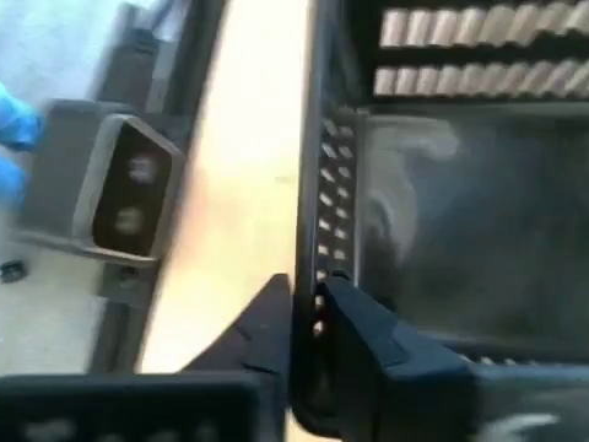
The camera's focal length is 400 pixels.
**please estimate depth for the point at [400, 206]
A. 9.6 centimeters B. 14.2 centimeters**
B.

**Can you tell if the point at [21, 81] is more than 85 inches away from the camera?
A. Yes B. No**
B.

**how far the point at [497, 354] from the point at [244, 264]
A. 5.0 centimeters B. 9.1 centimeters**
B.

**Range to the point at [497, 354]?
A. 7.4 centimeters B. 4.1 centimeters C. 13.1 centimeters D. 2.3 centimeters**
C.

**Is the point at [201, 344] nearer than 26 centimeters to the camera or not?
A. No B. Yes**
B.

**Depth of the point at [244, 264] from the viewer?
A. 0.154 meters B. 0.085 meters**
A.

